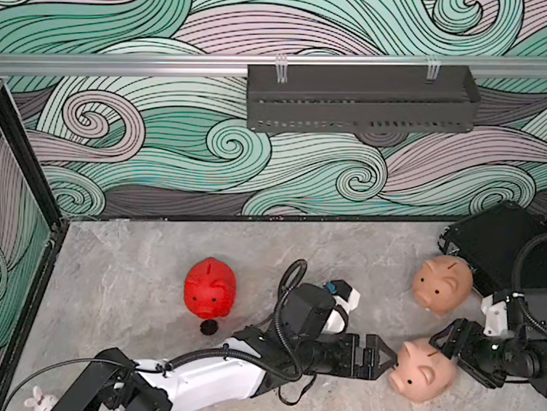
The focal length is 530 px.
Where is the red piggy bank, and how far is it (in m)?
(211, 291), 1.003 m
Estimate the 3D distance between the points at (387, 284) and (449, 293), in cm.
15.9
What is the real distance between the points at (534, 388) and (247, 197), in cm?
76.3
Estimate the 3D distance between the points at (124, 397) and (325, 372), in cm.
34.2
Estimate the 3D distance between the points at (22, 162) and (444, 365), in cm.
93.7
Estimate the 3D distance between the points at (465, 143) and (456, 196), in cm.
15.1
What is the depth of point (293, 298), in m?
0.71
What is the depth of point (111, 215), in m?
1.27
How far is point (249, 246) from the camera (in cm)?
119.5
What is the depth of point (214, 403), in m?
0.60
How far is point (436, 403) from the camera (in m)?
0.94
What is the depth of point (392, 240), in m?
1.20
